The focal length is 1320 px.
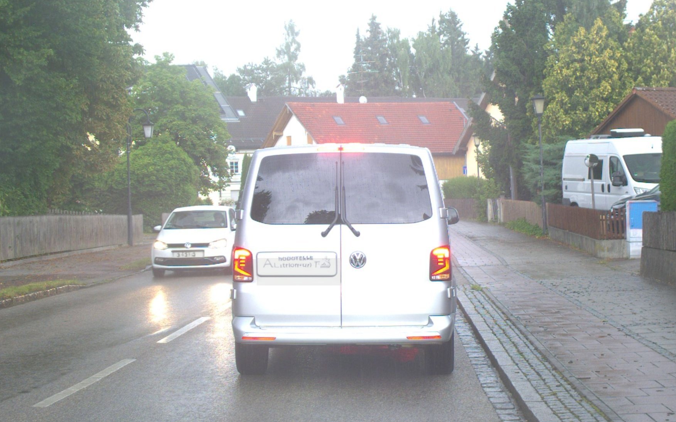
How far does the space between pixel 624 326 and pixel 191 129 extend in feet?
177

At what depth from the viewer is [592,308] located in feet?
53.8

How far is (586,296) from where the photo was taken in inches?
723

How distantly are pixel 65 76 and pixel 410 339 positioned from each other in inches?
838

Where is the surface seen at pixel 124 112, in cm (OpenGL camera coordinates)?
(-572, 264, -3552)

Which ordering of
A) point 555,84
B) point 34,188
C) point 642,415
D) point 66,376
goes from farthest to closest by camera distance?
1. point 555,84
2. point 34,188
3. point 66,376
4. point 642,415

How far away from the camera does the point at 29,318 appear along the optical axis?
17.0 meters

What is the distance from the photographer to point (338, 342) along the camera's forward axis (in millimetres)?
10336

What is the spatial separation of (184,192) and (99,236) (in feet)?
71.5

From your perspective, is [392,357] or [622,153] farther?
[622,153]

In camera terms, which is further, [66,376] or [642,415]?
[66,376]

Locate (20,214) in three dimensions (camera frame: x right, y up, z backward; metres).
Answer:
(-7.53, -0.09, -31.40)

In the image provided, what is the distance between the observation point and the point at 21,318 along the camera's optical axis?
17198 mm

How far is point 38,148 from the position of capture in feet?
96.5

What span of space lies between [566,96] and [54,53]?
19.4 meters

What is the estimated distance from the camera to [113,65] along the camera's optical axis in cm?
3400

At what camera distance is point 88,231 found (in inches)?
1483

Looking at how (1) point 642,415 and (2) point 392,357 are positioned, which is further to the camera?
(2) point 392,357

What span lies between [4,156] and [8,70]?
11.7 feet

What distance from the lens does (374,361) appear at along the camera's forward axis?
33.9 ft

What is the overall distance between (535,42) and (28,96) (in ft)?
71.5

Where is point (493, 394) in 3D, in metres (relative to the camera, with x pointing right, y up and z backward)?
(1.21, -1.41, -10.25)

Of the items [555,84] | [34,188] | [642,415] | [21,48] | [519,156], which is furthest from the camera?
[519,156]
